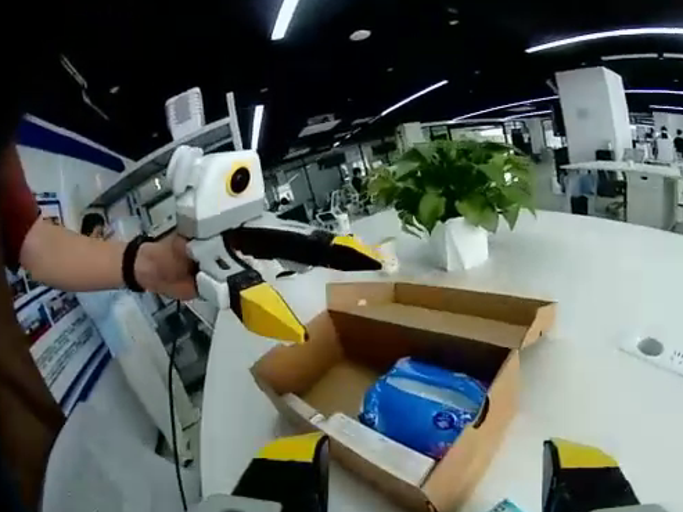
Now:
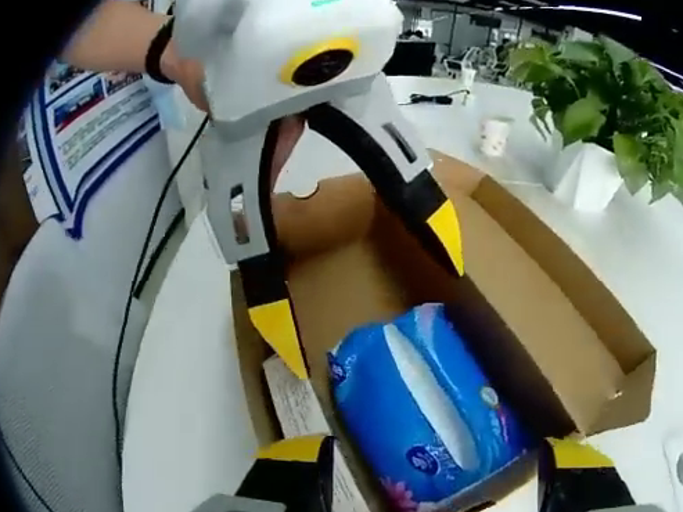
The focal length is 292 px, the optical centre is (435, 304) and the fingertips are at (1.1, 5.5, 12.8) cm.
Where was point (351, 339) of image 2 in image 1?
[368, 395]
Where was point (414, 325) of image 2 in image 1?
[399, 369]
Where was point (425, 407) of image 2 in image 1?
[430, 397]
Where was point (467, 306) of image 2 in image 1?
[422, 346]
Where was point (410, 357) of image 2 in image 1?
[406, 382]
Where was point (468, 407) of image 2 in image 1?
[452, 383]
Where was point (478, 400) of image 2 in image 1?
[455, 378]
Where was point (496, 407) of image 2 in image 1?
[466, 376]
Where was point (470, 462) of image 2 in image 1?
[470, 405]
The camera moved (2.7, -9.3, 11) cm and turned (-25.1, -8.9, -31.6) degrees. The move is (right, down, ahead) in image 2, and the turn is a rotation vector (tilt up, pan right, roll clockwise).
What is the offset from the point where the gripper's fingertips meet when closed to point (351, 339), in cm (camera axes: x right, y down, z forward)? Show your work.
Same point in image 1: (368, 395)
Lens distortion: small
Corrected for the turn = (368, 395) rotated by (25.1, 8.9, 31.6) degrees = (412, 235)
Shift in y = 235 - 339 = -104 px
Pixels from centre = 235 - 304 = -69 px
Depth = (focal length * move down - pixels from centre * move ahead) / shift = (292 * (-9.3) - (-69) * 11) / (-104) = (-2715.6 - (-759)) / (-104) = -1956.6 / (-104) = 18.8 cm
Right of the camera: about -5.6 cm
Down from the camera: about 2.4 cm
Offset = (right, down, depth) - fingertips = (-5.6, 2.4, 18.8) - (1.1, 5.5, 12.8) = (-6.7, -3.1, 6.0) cm
Between the fingers? no
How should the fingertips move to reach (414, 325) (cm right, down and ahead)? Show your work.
Same point in image 1: (399, 369)
Lens distortion: small
Corrected for the turn = (399, 369) rotated by (25.1, 8.9, 31.6) degrees = (449, 229)
Shift in y = 229 - 325 = -96 px
Pixels from centre = 229 - 304 = -75 px
Depth = (focal length * move down - pixels from centre * move ahead) / shift = (292 * (-9.3) - (-75) * 11) / (-96) = (-2715.6 - (-825)) / (-96) = -1890.6 / (-96) = 19.7 cm
Right of the camera = (x - centre x) * depth / focal length = (414 - 435) * 19.7 / 292 = -1.4 cm
Down from the camera = (y - centre y) * depth / focal length = (325 - 304) * 19.7 / 292 = 1.4 cm
Offset = (right, down, depth) - fingertips = (-1.4, 1.4, 19.7) - (1.1, 5.5, 12.8) = (-2.5, -4.1, 6.9) cm
Between the fingers? no
